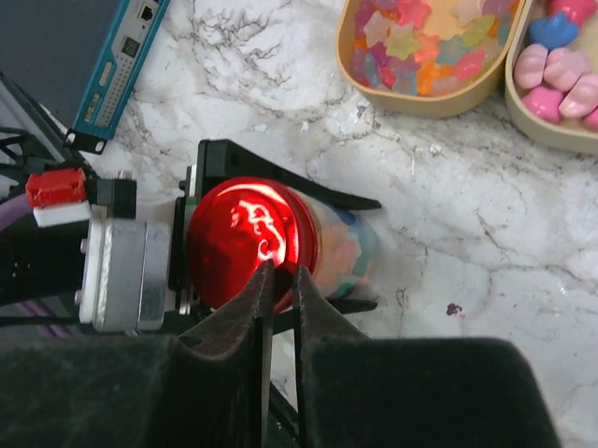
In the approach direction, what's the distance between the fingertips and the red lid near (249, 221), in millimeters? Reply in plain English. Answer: The fingertips would come level with the red lid near (249, 221) after a forward move of 24 mm.
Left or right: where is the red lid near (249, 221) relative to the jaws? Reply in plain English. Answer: Relative to the gripper, the red lid near (249, 221) is on the left.
